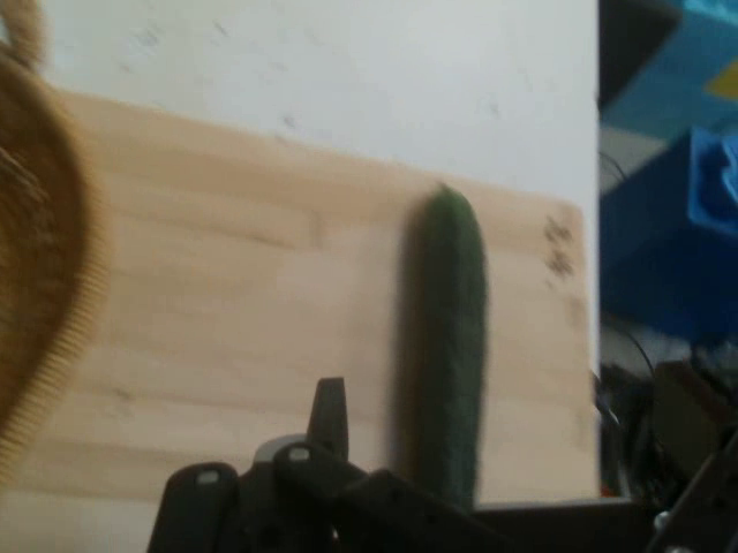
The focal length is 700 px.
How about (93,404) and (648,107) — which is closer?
(93,404)

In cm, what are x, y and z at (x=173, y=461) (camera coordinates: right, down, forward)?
(-9.4, 8.9, 33.5)

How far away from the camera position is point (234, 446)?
1.133 ft

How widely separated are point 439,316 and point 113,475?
181mm

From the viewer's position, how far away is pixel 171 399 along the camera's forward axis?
1.131 ft

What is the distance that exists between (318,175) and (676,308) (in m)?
0.792

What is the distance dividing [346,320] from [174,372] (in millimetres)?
95

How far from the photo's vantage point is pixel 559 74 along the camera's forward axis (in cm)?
53.2

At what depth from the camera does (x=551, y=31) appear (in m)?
0.546

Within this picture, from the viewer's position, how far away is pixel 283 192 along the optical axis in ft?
1.318

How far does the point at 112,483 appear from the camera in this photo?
325 mm

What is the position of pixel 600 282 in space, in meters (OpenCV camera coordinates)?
(0.336, 0.011, 1.023)

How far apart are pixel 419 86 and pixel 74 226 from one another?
0.267 metres

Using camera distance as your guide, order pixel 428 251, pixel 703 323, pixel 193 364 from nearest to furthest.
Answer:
pixel 193 364 → pixel 428 251 → pixel 703 323

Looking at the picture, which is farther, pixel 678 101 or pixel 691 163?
pixel 678 101

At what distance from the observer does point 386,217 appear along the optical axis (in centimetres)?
41.7

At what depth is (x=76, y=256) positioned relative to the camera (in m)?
0.295

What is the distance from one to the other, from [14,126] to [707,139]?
81.6 cm

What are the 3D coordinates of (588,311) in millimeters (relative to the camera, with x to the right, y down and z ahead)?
(137, 23, 440)

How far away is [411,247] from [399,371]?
7.7 centimetres

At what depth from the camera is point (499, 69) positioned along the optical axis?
515mm

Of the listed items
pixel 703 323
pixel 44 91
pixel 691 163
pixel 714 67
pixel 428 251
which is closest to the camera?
pixel 44 91

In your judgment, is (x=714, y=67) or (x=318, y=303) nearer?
(x=318, y=303)
